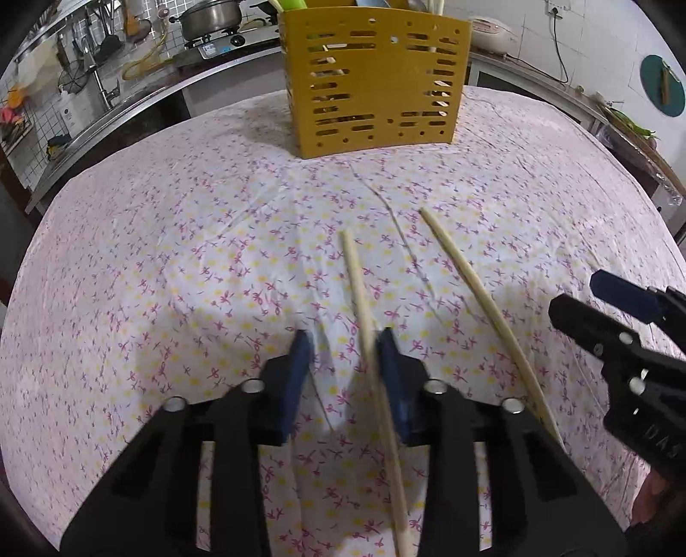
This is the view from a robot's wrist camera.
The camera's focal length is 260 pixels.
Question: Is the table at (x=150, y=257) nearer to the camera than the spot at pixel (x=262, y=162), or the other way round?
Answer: the table at (x=150, y=257)

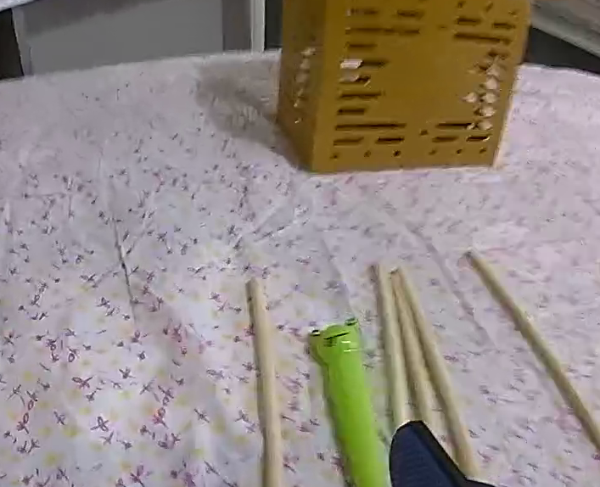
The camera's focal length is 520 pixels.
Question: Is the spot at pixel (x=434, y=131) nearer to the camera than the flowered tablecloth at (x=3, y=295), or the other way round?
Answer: the flowered tablecloth at (x=3, y=295)

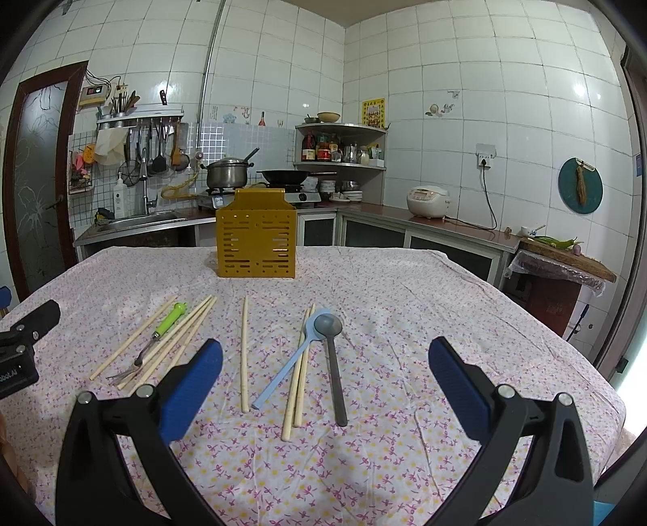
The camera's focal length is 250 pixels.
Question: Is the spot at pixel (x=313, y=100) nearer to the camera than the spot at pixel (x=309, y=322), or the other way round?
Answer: the spot at pixel (x=309, y=322)

